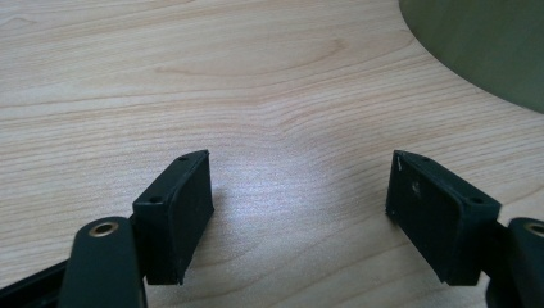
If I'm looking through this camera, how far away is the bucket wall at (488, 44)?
123 millimeters

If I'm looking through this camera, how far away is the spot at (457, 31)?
131 millimeters

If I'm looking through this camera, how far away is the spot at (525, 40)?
112 millimeters

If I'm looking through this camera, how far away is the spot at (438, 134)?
123 millimeters

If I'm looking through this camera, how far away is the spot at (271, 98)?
133 millimeters

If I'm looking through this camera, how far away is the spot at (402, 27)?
158 millimeters

